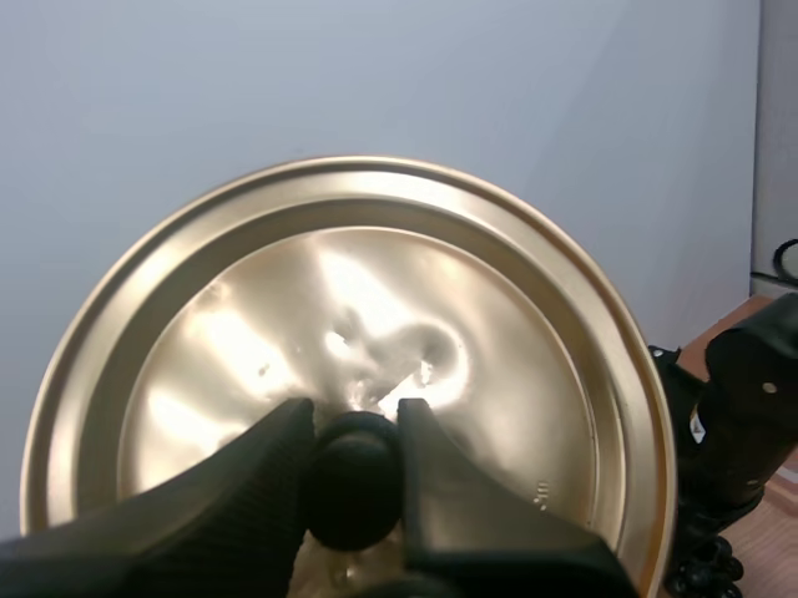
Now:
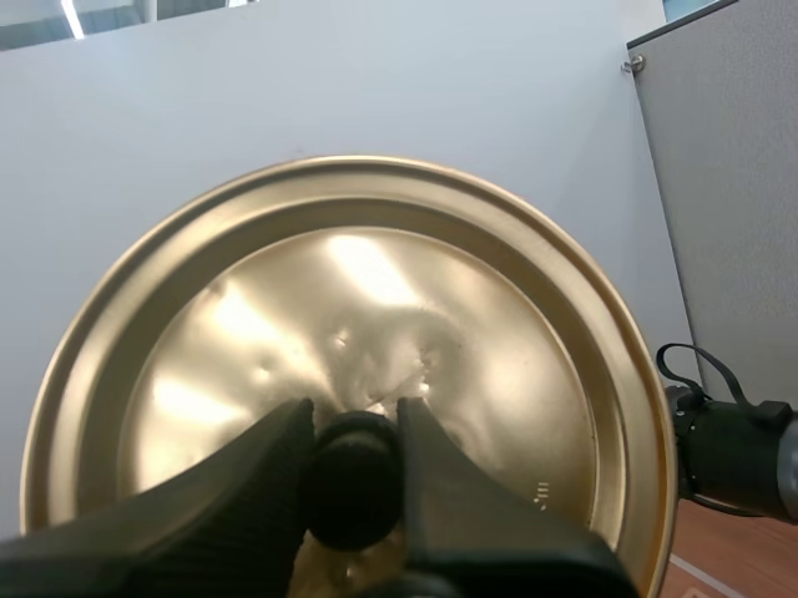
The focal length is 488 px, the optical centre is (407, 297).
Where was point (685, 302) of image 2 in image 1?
[755, 144]
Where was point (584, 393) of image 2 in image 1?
moved
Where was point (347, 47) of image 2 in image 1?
out of view
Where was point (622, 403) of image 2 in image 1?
moved
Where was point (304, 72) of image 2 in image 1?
out of view
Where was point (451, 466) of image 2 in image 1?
on the gripper
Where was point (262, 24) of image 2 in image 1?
out of view
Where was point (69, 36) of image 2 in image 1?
out of view
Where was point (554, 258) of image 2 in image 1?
moved
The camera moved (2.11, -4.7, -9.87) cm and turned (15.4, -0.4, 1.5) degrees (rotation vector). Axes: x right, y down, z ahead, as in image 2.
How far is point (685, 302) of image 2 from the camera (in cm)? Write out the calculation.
Match in image 1: (755, 144)
Lens distortion: small
Corrected for the turn = (755, 144) rotated by (-15.4, 0.4, -1.5) degrees = (741, 271)
Disparity in x = 741 − 685 = 56 px
Pixels from centre = 741 − 407 = 334 px
Depth = (focal length × move right − pixels from centre × move ahead) / disparity = (488 × 2.11 − 334 × (-9.87)) / 56 = (1029.68 − (-3296.58)) / 56 = 4326.26 / 56 = 77.3 cm
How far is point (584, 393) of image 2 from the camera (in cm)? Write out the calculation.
Match in image 1: it moved, so can't triangulate
Depth by eye ≈ 13.9 cm
